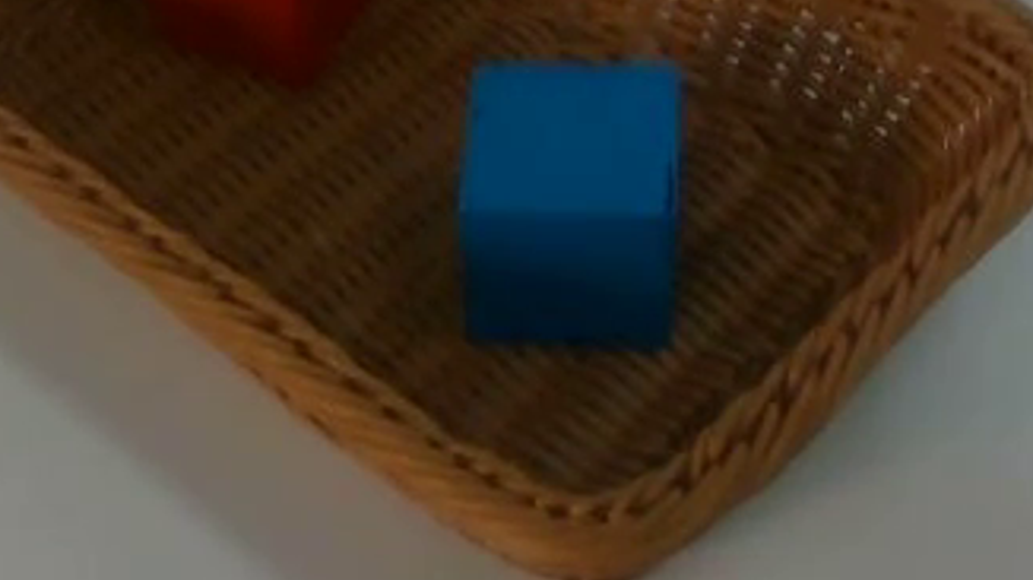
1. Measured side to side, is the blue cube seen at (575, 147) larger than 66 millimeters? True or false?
false
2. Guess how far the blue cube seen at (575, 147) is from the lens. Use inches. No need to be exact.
18 inches
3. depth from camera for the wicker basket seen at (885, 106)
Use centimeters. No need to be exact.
50 centimeters
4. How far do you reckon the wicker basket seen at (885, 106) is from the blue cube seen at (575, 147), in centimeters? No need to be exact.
10 centimeters
